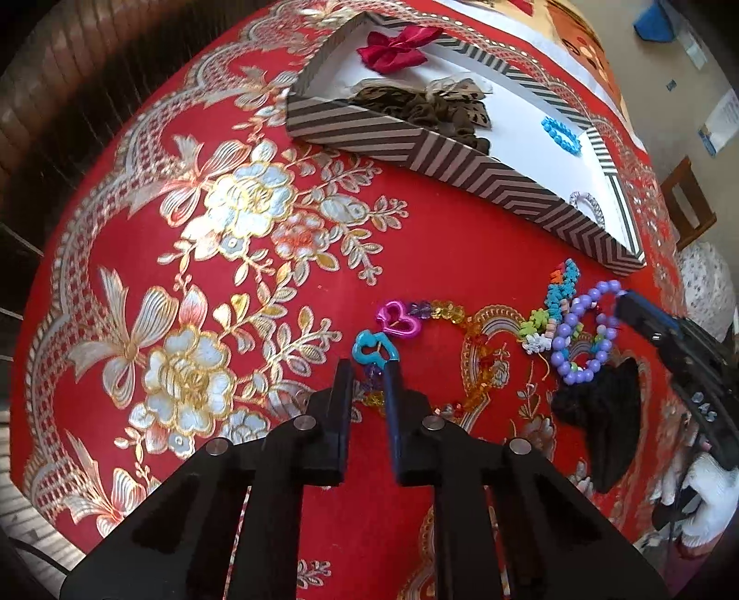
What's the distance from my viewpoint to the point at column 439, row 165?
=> Approx. 154 millimetres.
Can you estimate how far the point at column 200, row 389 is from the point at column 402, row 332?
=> Approx. 102 millimetres.
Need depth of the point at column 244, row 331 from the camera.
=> Approx. 125 millimetres.
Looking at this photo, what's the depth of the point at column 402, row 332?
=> Approx. 136 millimetres.
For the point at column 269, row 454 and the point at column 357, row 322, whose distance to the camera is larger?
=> The point at column 357, row 322.
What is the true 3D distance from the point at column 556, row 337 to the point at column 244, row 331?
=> Approx. 178 millimetres.
